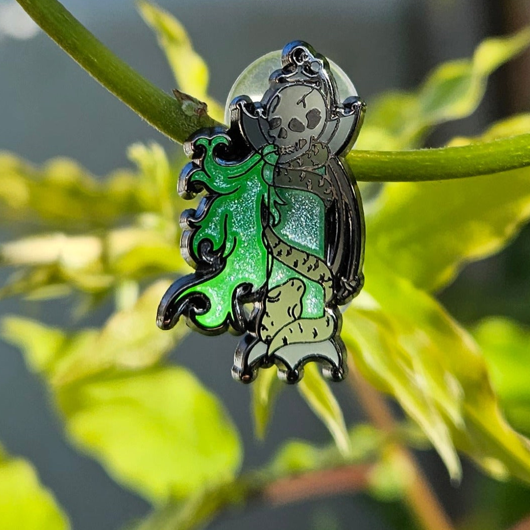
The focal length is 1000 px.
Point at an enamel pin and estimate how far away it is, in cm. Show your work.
Position in the image: (275, 221)
Opposite edges: (250, 379), (297, 41)
Size in pixels = √((297 - 250)² + (379 - 41)²) = 341 px
True size ≈ 2.8 cm
Distance = focal length × true size / size in pixels = 1000 × 2.8 / 341 = 8.2 cm
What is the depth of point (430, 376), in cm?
9.3
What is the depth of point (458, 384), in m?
0.092
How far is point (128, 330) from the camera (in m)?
0.105
